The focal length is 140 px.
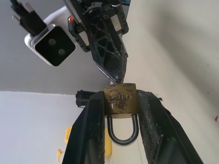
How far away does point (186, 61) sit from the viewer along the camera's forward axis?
0.647 ft

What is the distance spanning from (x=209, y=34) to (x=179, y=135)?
15.8 cm

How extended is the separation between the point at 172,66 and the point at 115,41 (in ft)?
0.51

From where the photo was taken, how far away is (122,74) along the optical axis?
108mm

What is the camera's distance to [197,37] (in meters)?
0.18

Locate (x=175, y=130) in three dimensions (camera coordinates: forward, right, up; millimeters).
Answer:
(62, 31, -23)

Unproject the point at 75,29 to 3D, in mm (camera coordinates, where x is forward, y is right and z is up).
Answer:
(138, -34, 55)

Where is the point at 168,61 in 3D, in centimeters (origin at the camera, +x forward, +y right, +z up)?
(24.3, 10.7, 3.9)

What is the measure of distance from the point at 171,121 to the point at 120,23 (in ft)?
0.35

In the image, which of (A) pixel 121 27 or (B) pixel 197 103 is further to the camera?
(B) pixel 197 103

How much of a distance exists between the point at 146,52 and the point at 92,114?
296mm

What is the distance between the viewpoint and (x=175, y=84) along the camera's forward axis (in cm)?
22.0

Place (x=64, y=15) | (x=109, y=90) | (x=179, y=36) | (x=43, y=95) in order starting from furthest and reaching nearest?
(x=43, y=95)
(x=179, y=36)
(x=64, y=15)
(x=109, y=90)

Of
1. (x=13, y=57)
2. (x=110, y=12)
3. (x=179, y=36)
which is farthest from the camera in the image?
(x=13, y=57)

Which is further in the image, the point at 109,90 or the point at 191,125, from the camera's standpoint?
the point at 191,125

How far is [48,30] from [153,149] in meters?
0.15

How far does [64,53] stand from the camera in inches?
6.66

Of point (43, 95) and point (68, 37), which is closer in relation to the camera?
point (68, 37)

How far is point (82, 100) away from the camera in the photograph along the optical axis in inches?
24.02

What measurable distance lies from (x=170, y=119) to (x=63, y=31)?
0.15 m

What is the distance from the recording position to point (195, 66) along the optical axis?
0.18 metres

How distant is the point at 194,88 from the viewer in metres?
0.18

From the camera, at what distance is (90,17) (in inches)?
4.81
